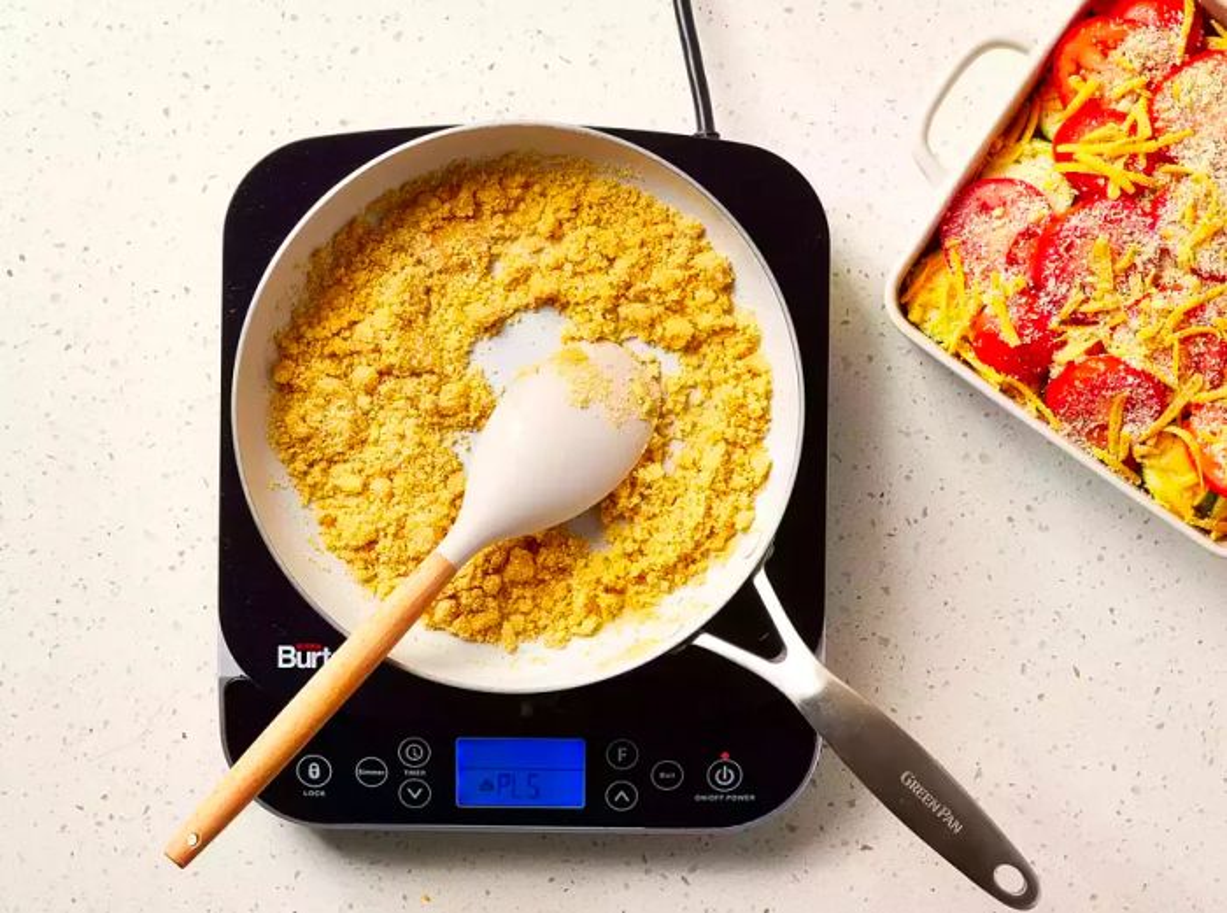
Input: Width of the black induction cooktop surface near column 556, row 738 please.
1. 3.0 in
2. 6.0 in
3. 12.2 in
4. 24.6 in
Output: 3.
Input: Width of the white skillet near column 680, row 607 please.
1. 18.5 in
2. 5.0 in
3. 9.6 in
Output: 3.
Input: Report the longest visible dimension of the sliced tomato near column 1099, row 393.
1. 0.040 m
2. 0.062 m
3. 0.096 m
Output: 2.
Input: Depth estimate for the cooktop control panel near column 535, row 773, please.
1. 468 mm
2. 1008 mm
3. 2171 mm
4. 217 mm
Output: 2.
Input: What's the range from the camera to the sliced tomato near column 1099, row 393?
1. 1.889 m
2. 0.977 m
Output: 2.
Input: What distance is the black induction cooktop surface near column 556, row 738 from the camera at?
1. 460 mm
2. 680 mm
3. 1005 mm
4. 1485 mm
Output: 3.
